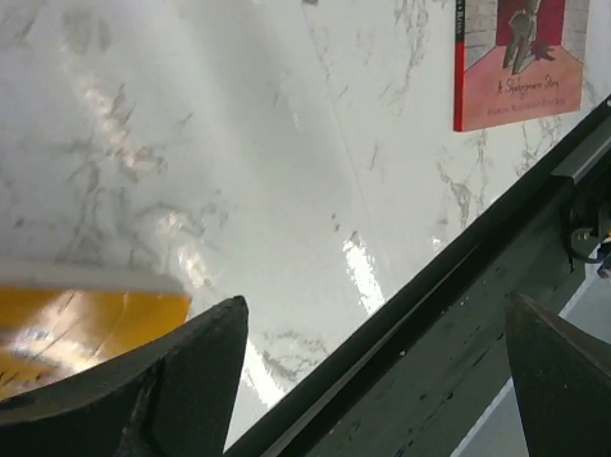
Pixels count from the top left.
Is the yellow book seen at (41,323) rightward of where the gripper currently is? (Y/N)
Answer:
N
